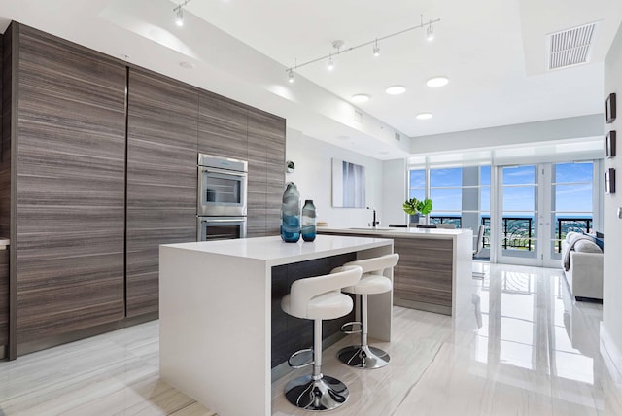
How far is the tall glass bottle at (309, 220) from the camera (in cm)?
238.3
